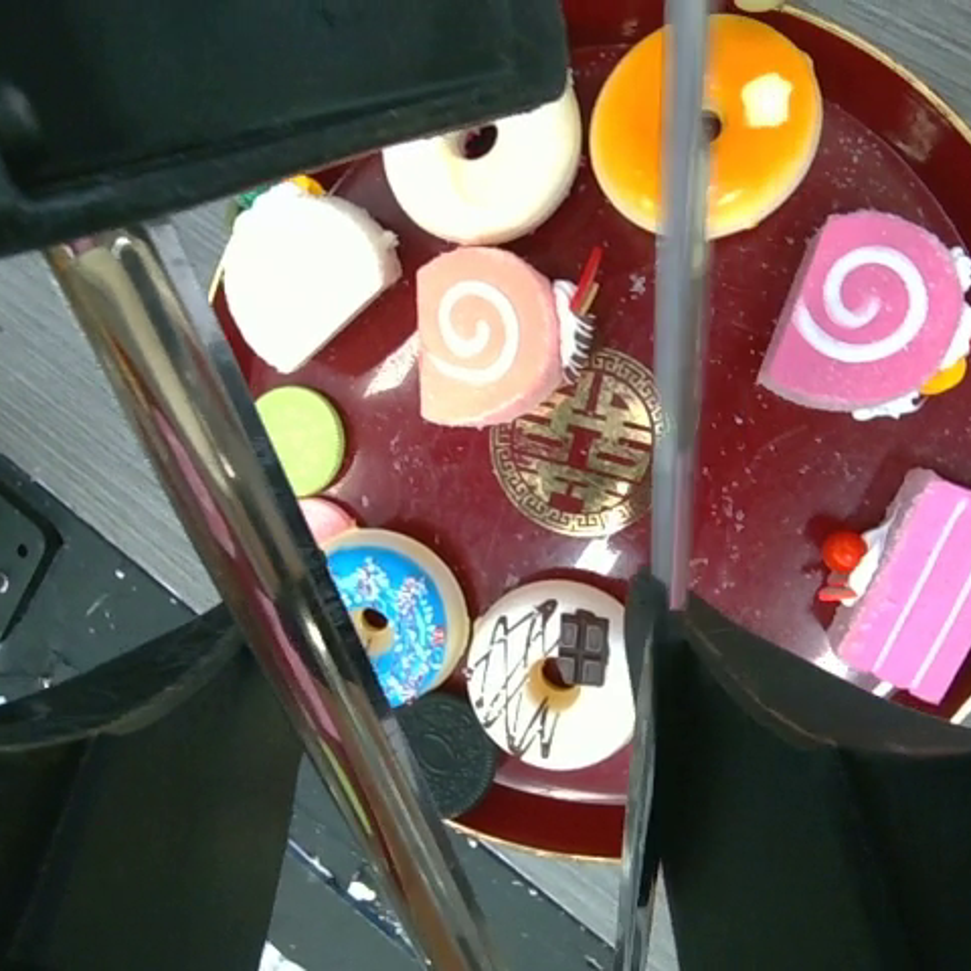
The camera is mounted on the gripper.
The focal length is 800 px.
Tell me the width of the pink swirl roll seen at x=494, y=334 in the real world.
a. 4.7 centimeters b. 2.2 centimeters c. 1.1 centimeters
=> a
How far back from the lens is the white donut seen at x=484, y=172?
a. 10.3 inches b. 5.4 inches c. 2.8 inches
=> a
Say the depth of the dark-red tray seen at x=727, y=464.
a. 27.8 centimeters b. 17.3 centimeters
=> a
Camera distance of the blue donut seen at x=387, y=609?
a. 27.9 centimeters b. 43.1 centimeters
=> a
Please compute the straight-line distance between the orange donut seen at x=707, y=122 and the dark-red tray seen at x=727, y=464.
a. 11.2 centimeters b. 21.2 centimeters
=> a
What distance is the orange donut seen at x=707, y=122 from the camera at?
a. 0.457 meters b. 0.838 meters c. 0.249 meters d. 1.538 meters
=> c
